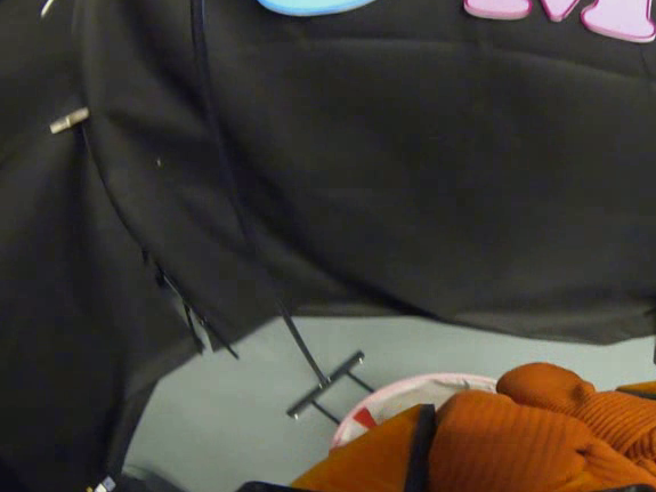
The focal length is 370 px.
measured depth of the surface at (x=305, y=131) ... 0.71m
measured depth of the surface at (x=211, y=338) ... 1.18m
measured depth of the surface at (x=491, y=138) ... 0.60m
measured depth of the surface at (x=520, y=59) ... 0.47m
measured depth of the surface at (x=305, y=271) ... 1.06m
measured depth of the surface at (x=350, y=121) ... 0.66m
